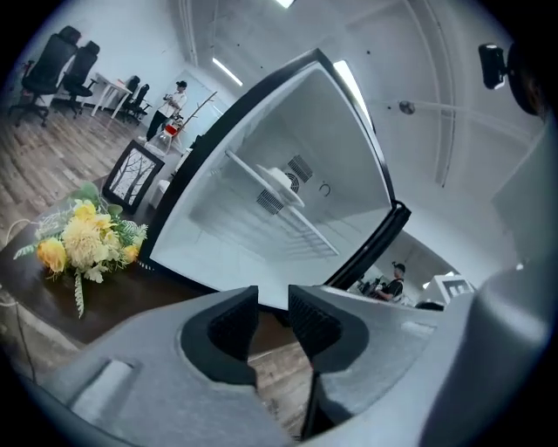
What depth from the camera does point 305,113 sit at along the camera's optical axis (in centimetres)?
24.5

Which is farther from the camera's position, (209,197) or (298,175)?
(298,175)

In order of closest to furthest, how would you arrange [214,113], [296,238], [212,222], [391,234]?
[391,234], [212,222], [296,238], [214,113]

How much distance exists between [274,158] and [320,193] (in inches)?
8.25

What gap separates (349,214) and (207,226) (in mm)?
450

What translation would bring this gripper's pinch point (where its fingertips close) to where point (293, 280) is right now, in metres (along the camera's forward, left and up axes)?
(0.299, -0.047, -0.138)

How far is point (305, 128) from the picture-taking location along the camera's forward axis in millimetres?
298

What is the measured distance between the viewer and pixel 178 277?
0.206m

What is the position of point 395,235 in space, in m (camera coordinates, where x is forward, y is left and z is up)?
(0.296, -0.333, -0.036)

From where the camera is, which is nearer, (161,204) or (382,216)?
(161,204)

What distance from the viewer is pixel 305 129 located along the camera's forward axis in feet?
0.987

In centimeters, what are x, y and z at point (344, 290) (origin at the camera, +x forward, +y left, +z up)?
(32.3, -19.2, -19.1)

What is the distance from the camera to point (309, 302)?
78 mm

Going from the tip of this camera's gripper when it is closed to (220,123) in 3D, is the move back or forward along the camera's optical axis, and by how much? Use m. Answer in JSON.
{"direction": "forward", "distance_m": 0.026}

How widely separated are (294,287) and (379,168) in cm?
30.3

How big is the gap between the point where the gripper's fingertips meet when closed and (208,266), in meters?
0.225

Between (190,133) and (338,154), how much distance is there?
4.176 meters

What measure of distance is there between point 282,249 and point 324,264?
0.632 ft

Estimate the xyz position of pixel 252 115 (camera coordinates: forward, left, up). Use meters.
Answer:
(0.143, 0.032, 0.139)

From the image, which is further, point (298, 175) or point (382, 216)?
point (298, 175)

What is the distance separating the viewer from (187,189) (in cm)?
15.7

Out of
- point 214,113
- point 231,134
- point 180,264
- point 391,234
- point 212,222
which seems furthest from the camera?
point 214,113

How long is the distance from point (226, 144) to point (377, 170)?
304mm

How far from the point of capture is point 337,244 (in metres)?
0.370

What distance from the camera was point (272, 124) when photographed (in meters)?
0.327

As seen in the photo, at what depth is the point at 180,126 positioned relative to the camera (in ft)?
7.942

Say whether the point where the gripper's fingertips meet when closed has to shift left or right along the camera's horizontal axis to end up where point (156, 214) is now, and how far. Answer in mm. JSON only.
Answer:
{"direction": "left", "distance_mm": 185}
